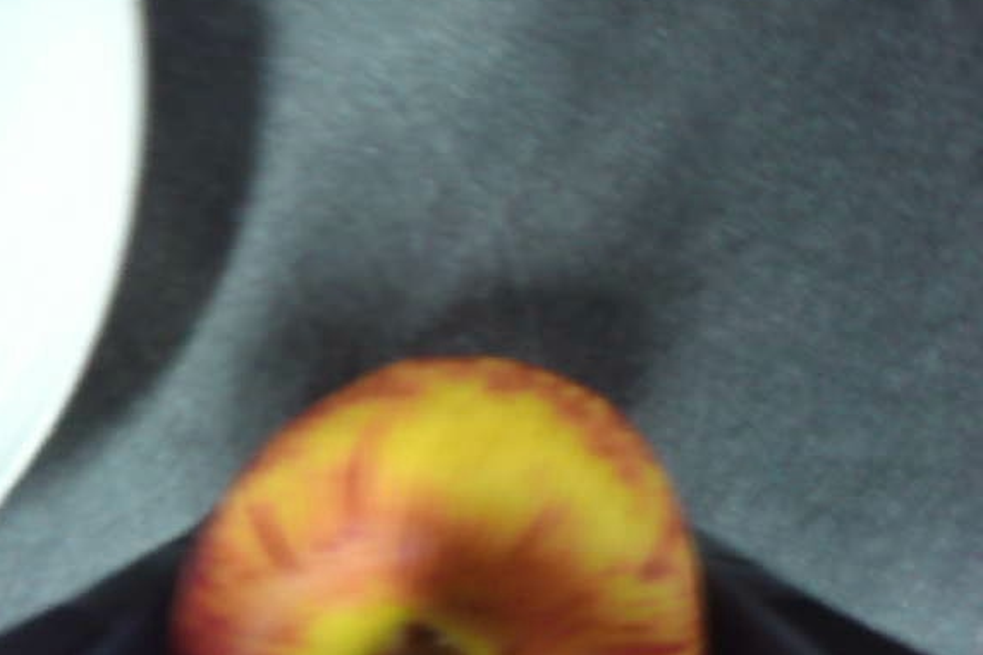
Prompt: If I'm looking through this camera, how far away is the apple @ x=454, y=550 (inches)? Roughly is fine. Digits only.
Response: 3

